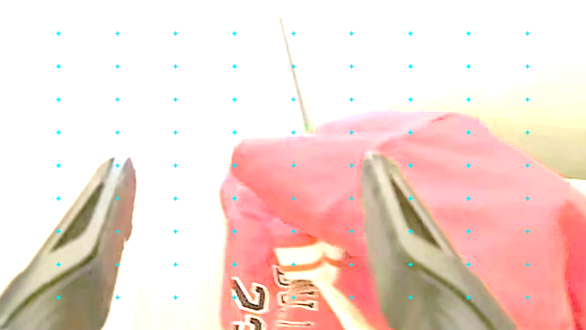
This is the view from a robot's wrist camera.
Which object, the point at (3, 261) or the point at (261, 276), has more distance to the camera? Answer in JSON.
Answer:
{"answer": "point at (3, 261)"}
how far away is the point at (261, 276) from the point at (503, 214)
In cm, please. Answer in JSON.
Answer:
{"answer_cm": 12.5}
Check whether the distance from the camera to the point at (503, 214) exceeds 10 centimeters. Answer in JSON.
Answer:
{"answer": true}
